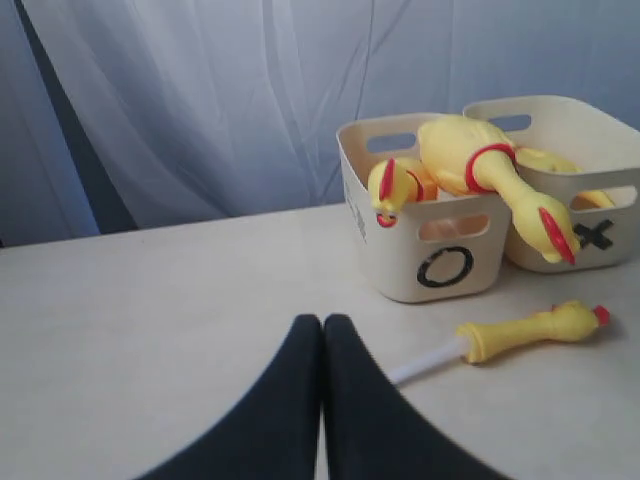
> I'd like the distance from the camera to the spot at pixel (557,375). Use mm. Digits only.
490
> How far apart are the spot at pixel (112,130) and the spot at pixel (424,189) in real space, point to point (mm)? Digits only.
654
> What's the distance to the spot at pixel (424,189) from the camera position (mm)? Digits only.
575
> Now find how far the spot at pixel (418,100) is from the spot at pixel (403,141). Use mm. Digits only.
174
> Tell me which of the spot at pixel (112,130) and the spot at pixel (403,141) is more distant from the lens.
spot at pixel (112,130)
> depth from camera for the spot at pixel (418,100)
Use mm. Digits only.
888
